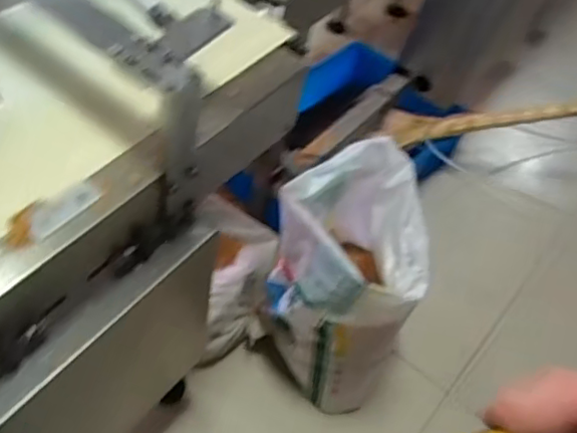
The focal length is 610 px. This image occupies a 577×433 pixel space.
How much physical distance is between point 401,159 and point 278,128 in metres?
0.28

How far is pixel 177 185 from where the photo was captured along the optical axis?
27.95 inches

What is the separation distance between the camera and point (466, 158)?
5.983ft

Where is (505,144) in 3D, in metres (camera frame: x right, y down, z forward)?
(0.620, -0.208, 1.870)

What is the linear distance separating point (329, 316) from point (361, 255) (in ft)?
0.99

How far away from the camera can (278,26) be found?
86.1 cm

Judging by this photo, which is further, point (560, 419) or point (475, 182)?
point (475, 182)

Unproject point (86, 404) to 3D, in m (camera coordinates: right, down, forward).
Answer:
(-0.379, 0.354, 1.116)

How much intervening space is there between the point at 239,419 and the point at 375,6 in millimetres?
1508

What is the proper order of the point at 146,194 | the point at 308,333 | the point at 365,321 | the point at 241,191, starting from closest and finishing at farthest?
1. the point at 146,194
2. the point at 365,321
3. the point at 308,333
4. the point at 241,191

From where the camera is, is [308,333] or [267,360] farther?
[267,360]

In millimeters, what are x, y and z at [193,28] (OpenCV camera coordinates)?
(-103, -201, 654)

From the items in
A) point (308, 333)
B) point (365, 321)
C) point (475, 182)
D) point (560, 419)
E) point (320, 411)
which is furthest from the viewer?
point (475, 182)

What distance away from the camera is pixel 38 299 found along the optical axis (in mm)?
641

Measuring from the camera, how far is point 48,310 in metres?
0.65

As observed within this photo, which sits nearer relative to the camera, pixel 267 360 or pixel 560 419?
pixel 560 419

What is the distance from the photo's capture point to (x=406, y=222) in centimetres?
105.3

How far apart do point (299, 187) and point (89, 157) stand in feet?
1.31

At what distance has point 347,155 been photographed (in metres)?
1.06

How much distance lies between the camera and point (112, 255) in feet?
2.27

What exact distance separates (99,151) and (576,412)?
0.55 metres

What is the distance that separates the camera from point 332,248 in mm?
960

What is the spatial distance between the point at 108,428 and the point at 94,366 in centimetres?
11.9
